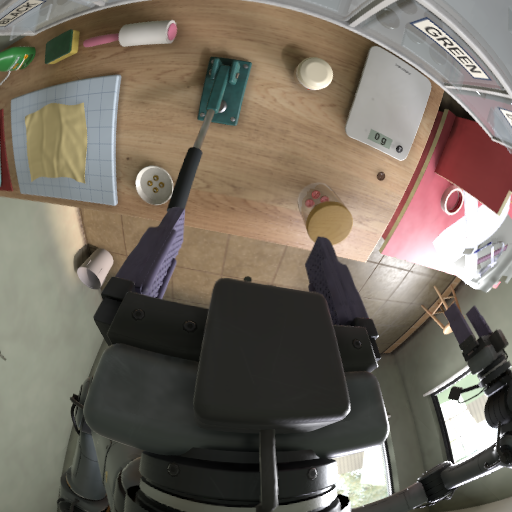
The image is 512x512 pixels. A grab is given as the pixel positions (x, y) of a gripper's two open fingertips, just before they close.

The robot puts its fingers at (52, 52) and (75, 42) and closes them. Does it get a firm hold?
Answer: No

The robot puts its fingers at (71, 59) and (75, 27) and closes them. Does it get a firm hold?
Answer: Yes

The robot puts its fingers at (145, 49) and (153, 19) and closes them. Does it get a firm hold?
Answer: Yes

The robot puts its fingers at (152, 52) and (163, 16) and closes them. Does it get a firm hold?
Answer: Yes

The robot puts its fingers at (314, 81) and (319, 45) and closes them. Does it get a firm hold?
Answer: No

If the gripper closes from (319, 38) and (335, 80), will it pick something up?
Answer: No

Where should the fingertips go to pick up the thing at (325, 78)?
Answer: [[298, 57], [324, 92]]

